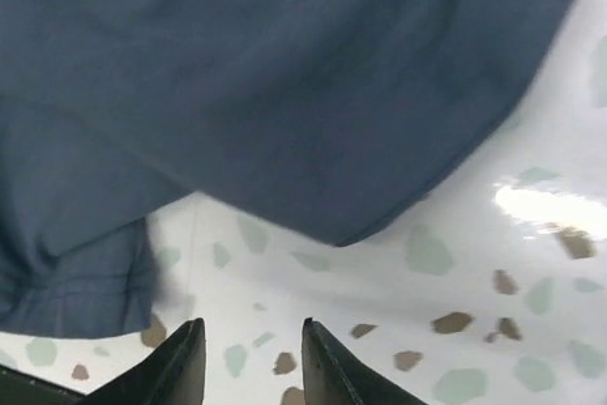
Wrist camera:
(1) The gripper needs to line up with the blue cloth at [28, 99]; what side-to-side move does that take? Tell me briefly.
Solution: Approximately 83 mm to the left.
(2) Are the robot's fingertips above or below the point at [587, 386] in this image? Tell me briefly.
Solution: The robot's fingertips appear above the point at [587, 386] in the image.
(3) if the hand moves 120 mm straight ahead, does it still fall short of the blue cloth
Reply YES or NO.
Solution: NO
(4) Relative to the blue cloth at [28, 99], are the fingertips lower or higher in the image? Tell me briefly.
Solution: In the image, the fingertips appear lower than the blue cloth at [28, 99].
